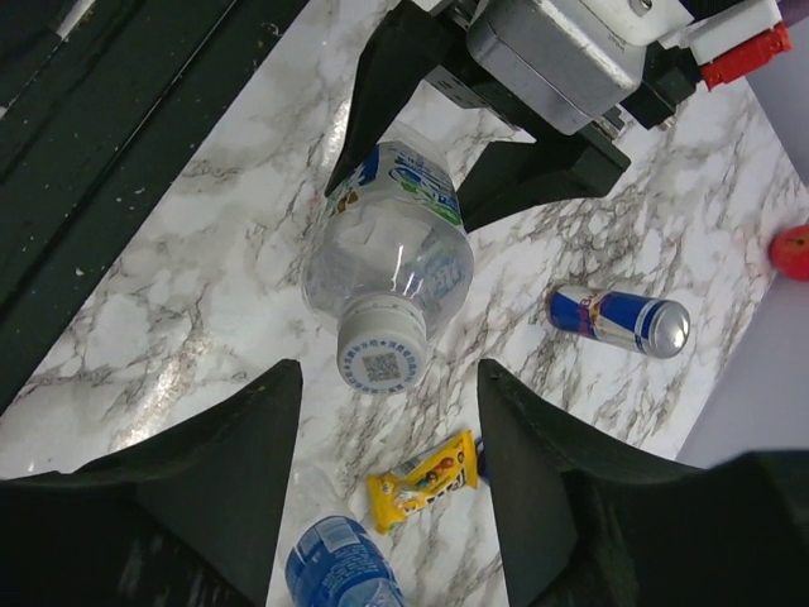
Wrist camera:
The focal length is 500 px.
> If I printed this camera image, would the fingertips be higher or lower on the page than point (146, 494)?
higher
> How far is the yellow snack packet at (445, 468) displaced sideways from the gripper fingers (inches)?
1.7 inches to the right
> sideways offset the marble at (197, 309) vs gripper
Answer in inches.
6.1 inches to the left
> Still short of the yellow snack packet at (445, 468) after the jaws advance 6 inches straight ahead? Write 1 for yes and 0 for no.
0
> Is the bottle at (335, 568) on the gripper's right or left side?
left
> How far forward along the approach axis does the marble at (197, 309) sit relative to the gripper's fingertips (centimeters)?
16.5 centimeters
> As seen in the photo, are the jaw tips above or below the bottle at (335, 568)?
above
